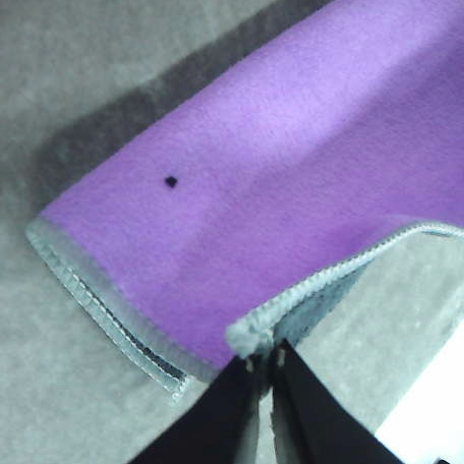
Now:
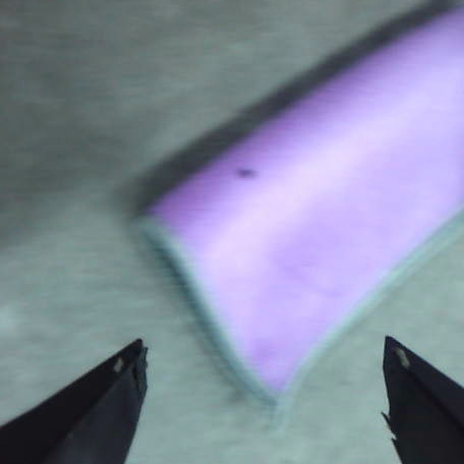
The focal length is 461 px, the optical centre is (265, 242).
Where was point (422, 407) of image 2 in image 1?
on the gripper
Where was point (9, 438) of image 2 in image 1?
on the gripper
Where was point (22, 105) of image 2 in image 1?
out of view
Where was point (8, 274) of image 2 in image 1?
out of view
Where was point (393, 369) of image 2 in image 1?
on the gripper
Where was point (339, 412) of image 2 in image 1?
hidden
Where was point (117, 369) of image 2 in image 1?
on the gripper
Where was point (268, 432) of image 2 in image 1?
hidden
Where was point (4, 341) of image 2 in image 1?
out of view
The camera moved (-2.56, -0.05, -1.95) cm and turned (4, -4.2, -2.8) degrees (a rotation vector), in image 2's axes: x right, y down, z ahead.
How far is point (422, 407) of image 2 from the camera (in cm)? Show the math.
Same point in image 1: it moves with the camera, so can't triangulate
Depth ≈ 9.8 cm
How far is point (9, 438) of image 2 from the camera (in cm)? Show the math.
Same point in image 1: it moves with the camera, so can't triangulate
Depth ≈ 7.8 cm
